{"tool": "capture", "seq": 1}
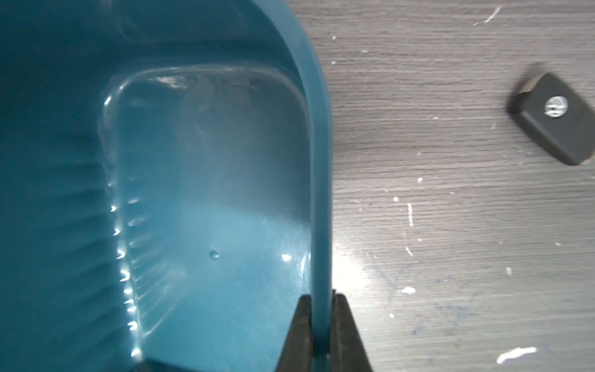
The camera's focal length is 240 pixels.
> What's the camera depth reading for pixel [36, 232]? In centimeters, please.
14.7 centimetres.
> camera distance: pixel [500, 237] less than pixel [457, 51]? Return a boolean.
False
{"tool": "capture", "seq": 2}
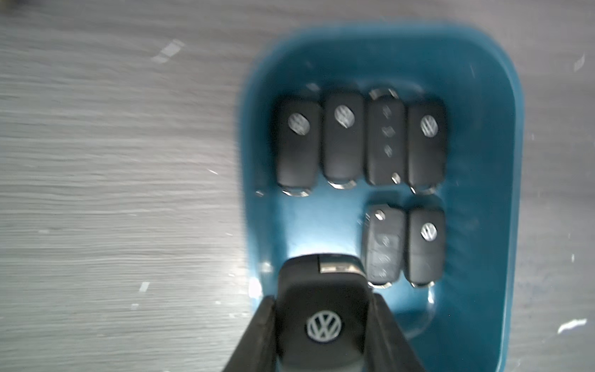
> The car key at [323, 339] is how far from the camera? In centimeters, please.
8.4 centimetres.
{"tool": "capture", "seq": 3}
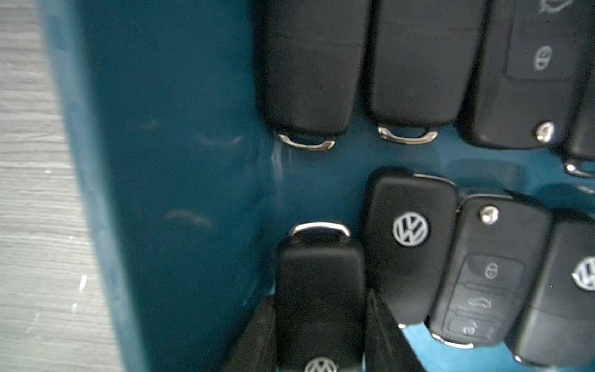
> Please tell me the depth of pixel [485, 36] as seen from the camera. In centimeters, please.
7.0 centimetres.
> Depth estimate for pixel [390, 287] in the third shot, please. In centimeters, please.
9.2 centimetres.
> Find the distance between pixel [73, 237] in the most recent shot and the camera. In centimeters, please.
12.8 centimetres.
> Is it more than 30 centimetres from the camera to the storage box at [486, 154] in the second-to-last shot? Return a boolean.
False
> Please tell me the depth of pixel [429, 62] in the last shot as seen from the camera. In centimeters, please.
7.3 centimetres.
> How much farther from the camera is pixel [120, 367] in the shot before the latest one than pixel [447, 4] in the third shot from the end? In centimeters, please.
7.5 centimetres.
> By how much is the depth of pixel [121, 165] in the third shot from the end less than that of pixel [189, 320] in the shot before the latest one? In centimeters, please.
5.1 centimetres.
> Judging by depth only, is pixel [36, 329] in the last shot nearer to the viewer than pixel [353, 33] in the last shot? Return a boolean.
False
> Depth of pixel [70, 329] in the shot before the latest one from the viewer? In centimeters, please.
21.1 centimetres.
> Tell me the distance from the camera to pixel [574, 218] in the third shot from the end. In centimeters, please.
16.8 centimetres.
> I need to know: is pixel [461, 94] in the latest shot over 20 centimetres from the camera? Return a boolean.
False
